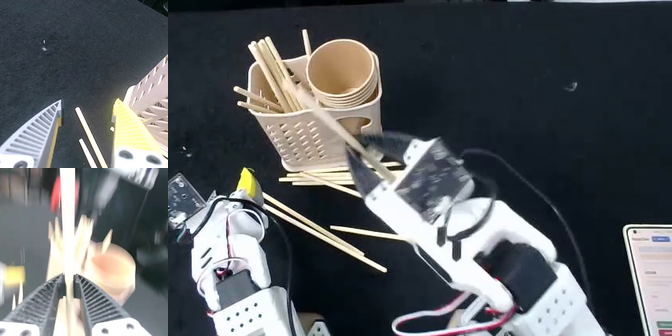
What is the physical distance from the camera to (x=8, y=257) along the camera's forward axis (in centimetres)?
40.2

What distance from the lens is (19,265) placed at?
394mm

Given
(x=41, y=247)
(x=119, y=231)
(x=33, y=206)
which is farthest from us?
(x=119, y=231)

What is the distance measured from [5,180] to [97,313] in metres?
1.52

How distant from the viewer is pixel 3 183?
1.30 m

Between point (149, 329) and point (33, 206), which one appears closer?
point (149, 329)

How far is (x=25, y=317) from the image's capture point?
0.268 feet

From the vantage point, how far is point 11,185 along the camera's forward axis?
134.8 centimetres

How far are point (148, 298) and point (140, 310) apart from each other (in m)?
0.05

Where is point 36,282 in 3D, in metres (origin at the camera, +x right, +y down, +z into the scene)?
(-0.111, 0.073, 0.373)

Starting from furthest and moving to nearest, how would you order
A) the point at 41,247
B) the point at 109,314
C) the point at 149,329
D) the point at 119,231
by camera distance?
the point at 119,231 → the point at 41,247 → the point at 149,329 → the point at 109,314

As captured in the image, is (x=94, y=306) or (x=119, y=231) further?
(x=119, y=231)

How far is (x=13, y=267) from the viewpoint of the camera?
38.5 centimetres

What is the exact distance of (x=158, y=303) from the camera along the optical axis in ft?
1.37

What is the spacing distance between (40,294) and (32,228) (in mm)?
443

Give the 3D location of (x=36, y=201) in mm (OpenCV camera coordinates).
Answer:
(-192, -204, 638)

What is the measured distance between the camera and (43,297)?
9.6cm

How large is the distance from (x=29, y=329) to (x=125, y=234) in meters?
0.71

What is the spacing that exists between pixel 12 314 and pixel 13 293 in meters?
0.29

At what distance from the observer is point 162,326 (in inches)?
14.72

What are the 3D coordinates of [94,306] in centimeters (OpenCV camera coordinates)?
(0.6, 3.2, 9.3)

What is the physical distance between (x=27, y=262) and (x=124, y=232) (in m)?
0.48

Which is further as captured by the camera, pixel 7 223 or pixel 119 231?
pixel 119 231
